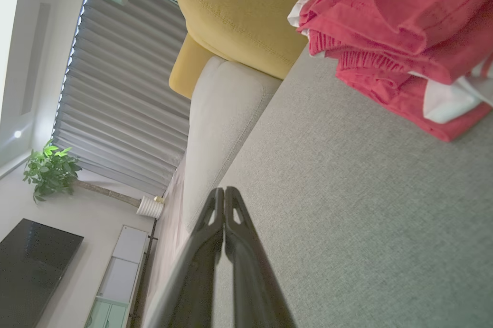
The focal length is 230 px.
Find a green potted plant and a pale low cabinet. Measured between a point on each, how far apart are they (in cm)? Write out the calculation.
Green potted plant: pixel (51, 171), depth ≈ 322.8 cm
Pale low cabinet: pixel (117, 271), depth ≈ 251.1 cm
Offset across the image ≈ 166.5 cm
Depth offset = 322.8 − 251.1 = 71.7 cm
Total distance = √(offset across the image² + depth offset²) = √(166.5² + 71.7²) = 181.3 cm
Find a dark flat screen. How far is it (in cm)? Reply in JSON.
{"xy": [13, 271], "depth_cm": 226.6}
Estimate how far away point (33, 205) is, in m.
3.070
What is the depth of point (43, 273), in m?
2.391
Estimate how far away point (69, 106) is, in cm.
366.2
